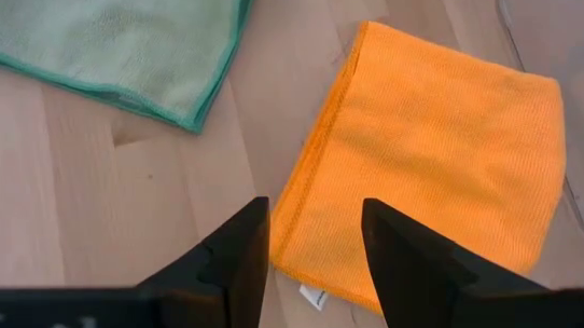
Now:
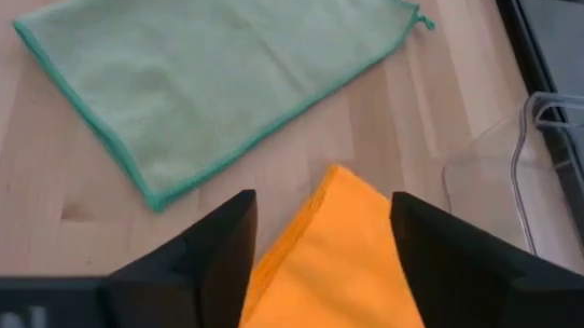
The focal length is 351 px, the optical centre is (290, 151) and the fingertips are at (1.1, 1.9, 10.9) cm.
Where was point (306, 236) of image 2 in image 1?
[348, 101]
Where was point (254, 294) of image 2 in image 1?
[308, 169]
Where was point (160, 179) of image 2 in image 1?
[183, 102]
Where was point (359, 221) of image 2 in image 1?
[403, 72]
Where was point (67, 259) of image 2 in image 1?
[132, 178]
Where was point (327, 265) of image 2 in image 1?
[377, 125]
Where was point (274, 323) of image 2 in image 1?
[334, 191]
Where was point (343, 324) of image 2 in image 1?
[408, 179]
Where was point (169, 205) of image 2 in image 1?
[204, 117]
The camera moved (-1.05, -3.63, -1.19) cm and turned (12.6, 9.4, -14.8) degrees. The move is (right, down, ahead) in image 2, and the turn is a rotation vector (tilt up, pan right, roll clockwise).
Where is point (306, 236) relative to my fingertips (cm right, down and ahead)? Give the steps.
In image 1: (348, 101)
Lens distortion: small
With the camera's turn undone = (348, 101) rotated by (-12.6, -9.4, 14.8) degrees = (291, 187)
Shift in y = 187 − 236 = -49 px
Pixels from centre = 187 − 151 = 36 px
Depth = (focal length × move down − pixels from centre × move ahead) / shift = (351 × (-3.63) − 36 × (-1.19)) / (-49) = (-1274.13 − (-42.84)) / (-49) = -1231.29 / (-49) = 25.1 cm
Right of the camera = (x − centre x) × depth / focal length = (306 − 290) × 25.1 / 351 = 1.1 cm
Down from the camera = (y − centre y) × depth / focal length = (236 − 151) × 25.1 / 351 = 6.1 cm
Offset = (right, down, depth) − fingertips = (1.1, 6.1, 25.1) − (1.1, 1.9, 10.9) = (0.0, 4.2, 14.2) cm
Between the fingers? no
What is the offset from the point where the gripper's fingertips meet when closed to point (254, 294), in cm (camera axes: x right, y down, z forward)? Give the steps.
In image 1: (308, 169)
Lens distortion: small
With the camera's turn undone = (308, 169) rotated by (-12.6, -9.4, 14.8) degrees = (235, 245)
Shift in y = 245 − 294 = -49 px
Pixels from centre = 245 − 151 = 94 px
Depth = (focal length × move down − pixels from centre × move ahead) / shift = (351 × (-3.63) − 94 × (-1.19)) / (-49) = (-1274.13 − (-111.86)) / (-49) = -1162.27 / (-49) = 23.7 cm
Right of the camera = (x − centre x) × depth / focal length = (254 − 290) × 23.7 / 351 = -2.4 cm
Down from the camera = (y − centre y) × depth / focal length = (294 − 151) × 23.7 / 351 = 9.7 cm
Offset = (right, down, depth) − fingertips = (-2.4, 9.7, 23.7) − (1.1, 1.9, 10.9) = (-3.5, 7.8, 12.8) cm
Between the fingers? no
